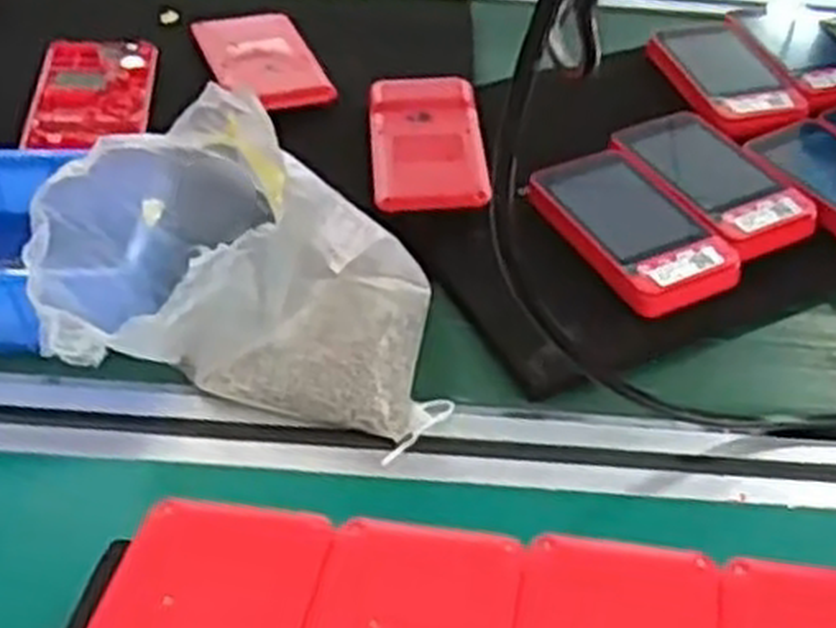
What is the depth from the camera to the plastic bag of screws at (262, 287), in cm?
45.9
